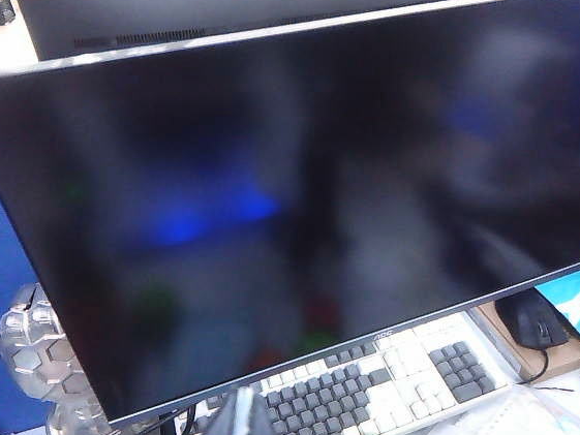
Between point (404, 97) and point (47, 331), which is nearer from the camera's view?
point (404, 97)

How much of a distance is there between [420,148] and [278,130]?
5.17 inches

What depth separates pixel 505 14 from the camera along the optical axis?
35.5cm

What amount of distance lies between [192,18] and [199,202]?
321 millimetres

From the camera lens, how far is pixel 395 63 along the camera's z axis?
0.344m

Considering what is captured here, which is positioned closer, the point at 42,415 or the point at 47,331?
the point at 47,331

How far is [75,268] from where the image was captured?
1.176 ft

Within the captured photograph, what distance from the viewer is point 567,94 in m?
0.423

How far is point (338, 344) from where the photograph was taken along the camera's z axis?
1.749ft

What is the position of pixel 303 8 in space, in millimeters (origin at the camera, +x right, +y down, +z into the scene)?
(18, -272, 609)

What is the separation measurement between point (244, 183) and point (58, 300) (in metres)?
0.173

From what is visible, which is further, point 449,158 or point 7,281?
point 7,281

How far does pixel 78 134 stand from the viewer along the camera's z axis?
0.989 ft

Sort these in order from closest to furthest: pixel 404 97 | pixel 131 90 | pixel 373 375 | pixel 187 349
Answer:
pixel 131 90 < pixel 404 97 < pixel 187 349 < pixel 373 375

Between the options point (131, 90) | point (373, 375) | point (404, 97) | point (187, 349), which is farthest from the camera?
point (373, 375)

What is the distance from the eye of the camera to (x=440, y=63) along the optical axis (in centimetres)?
35.8

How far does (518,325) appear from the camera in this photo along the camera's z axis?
2.348 ft

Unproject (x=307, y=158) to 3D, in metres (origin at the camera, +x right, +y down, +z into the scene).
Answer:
(0.014, -0.046, 0.367)

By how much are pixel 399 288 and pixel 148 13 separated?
43.2 centimetres

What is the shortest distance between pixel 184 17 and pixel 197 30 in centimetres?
2.2

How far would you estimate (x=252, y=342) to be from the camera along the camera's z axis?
47.8 centimetres

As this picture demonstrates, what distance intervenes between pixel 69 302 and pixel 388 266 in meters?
0.294

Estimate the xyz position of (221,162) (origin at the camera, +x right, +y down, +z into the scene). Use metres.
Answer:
(-0.050, -0.040, 0.345)
